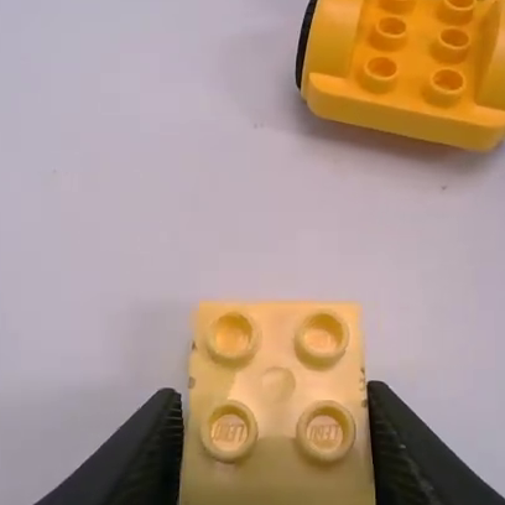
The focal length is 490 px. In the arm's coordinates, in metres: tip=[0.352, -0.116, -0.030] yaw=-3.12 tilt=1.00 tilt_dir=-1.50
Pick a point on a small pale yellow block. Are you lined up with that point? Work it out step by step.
Small pale yellow block: pixel (276, 381)
Going straight down, the gripper lands at: (271, 411)
Offset right in the image ≈ 0.001 m
Offset up in the image ≈ 0.003 m
Image right, in the arm's axes = (cos(yaw), sin(yaw)) = (cos(-3.12), sin(-3.12)) = (-1.000, -0.022)
Image up, in the arm's axes = (-sin(yaw), cos(yaw)) = (0.022, -1.000)
Move = offset right × image right + offset up × image up = 0.001 × (-1.000, -0.022) + 0.003 × (0.022, -1.000) = (-0.001, -0.003) m
Target = tip + move = (0.352, -0.116) + (-0.001, -0.003) = (0.351, -0.119) m
Length of the move = √((-0.001)² + (-0.003)²) = 0.003 m
Lined up (within 0.02 m)? 0.003 < 0.02, so yes
